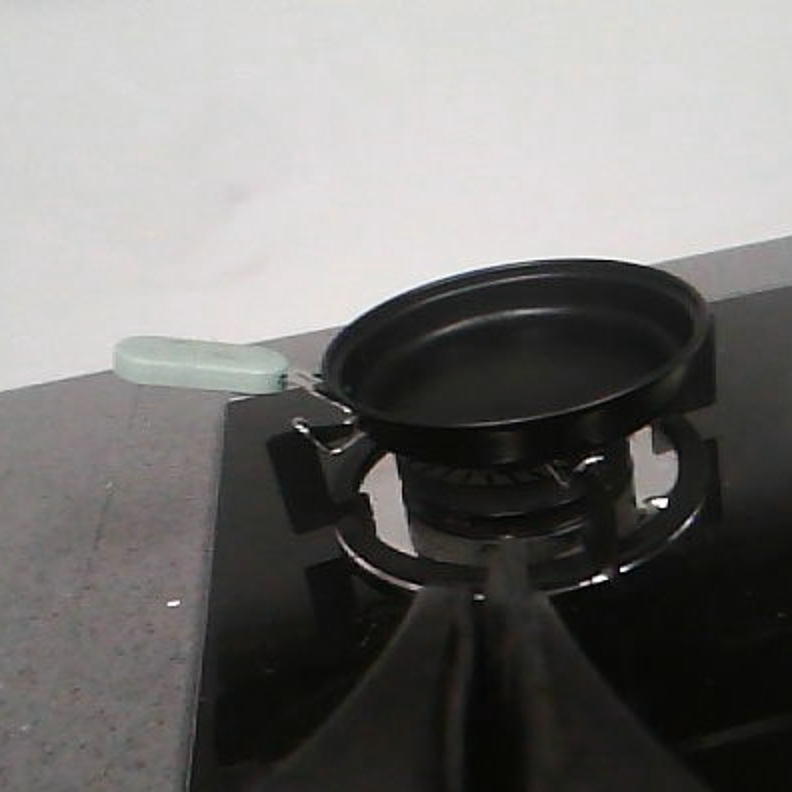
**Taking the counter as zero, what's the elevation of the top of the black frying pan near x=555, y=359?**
It reaches 8.9 centimeters.

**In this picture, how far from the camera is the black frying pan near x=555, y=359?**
Roughly 45.3 centimeters from the viewpoint.

